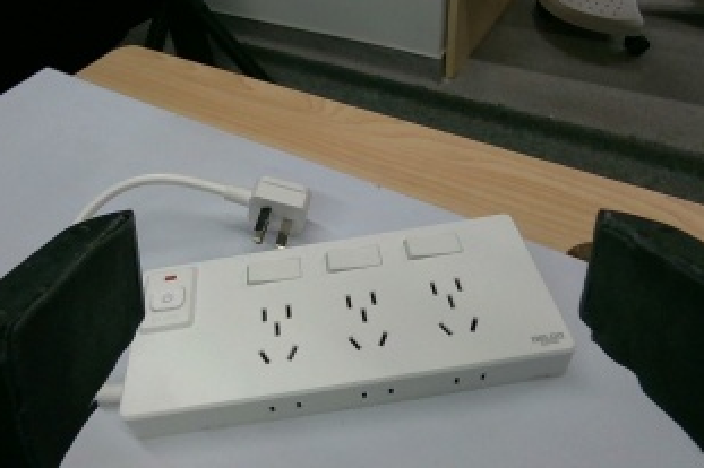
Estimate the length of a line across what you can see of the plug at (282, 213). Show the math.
True size ≈ 3.3 cm
Edges: (250, 207), (304, 218)
Apparent size = √((304 - 250)² + (218 - 207)²) = 55 px
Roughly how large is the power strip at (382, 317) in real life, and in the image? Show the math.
True size ≈ 20.9 cm
Edges: (130, 358), (548, 291)
Apparent size = √((548 - 130)² + (358 - 291)²) = 423 px
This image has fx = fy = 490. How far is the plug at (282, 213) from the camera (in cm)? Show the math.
Depth = focal length × true size / apparent size = 490 × 3.3 / 55 = 29.4 cm
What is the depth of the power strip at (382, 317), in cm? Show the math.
Depth = focal length × true size / apparent size = 490 × 20.9 / 423 = 24.2 cm
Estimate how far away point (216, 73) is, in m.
0.518
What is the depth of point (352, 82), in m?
1.554
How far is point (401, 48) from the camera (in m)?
1.513
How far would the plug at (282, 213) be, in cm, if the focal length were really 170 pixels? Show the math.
Depth = focal length × true size / apparent size = 170 × 3.3 / 55 = 10.2 cm
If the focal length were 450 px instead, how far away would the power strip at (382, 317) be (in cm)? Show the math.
Depth = focal length × true size / apparent size = 450 × 20.9 / 423 = 22.2 cm
